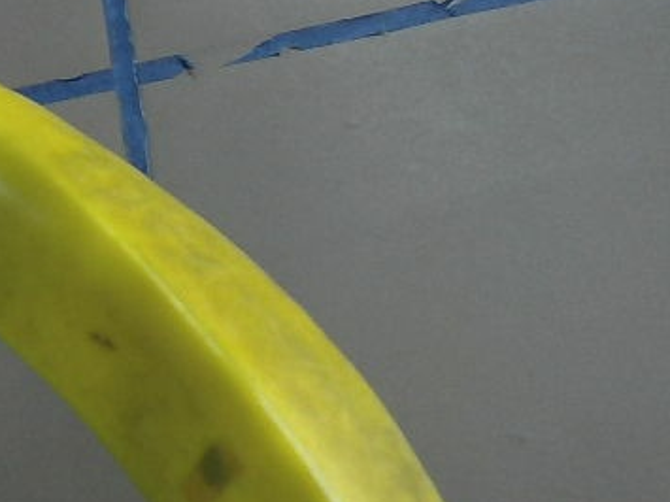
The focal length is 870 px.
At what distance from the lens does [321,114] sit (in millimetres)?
326

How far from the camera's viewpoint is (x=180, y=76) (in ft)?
1.092

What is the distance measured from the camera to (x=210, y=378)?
12.2 centimetres

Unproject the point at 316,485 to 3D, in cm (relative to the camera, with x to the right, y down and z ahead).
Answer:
(-0.3, 3.1, 11.7)

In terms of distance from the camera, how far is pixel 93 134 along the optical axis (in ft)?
1.065

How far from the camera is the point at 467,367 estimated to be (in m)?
0.291

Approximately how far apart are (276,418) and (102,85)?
244 mm

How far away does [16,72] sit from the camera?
0.336 meters

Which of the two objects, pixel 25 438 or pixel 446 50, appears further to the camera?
pixel 446 50

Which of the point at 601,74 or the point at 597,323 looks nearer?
the point at 597,323

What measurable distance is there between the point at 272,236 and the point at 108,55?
0.102 m

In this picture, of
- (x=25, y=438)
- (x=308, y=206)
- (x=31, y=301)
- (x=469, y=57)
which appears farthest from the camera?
(x=469, y=57)

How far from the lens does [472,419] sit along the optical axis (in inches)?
11.21

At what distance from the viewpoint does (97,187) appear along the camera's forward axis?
138 millimetres

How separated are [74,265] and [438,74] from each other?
225 millimetres

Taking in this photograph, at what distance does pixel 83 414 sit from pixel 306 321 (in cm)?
3.7

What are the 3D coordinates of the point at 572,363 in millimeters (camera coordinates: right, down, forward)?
(78, 37, 290)

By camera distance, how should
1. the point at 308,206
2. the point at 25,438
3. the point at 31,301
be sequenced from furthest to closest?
the point at 308,206 → the point at 25,438 → the point at 31,301

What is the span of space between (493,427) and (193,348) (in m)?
0.180

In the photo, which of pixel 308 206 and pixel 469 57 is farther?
pixel 469 57

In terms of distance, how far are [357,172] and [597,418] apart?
11.6 cm

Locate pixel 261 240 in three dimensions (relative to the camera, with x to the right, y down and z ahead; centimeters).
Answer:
(-2.6, -0.4, 30.8)

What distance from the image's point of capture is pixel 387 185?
31.5 cm
